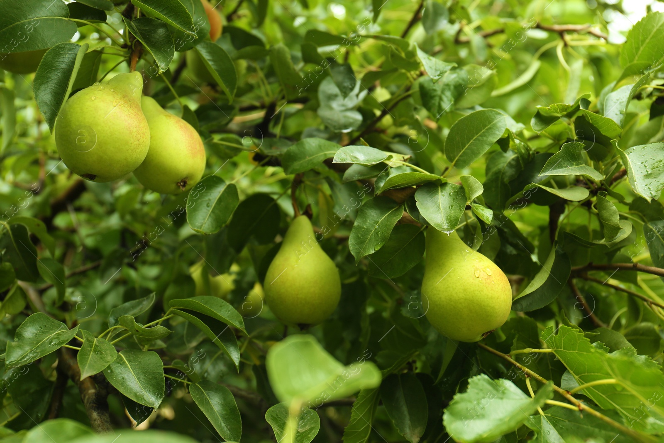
Q1. What's the z-distance of the point at (491, 234) from the camera? A rough figure will do.
A1. 59 cm

Q2. What's the z-distance of the green leaf at (314, 372) from the camera? A rough figure will do.
A2. 31 cm

Q3. What's the z-distance of the ripe green pear at (463, 290) from the camera? A rough figure will do.
A3. 51 cm

Q4. What's the z-distance of the dark green leaf at (57, 78) from the camera? A rough figure will do.
A4. 52 cm

